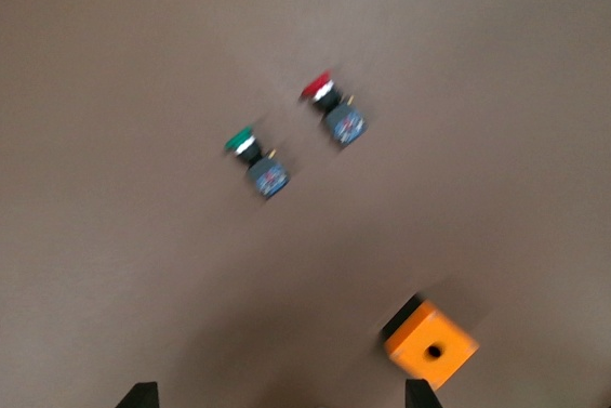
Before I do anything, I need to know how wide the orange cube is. 9.9cm
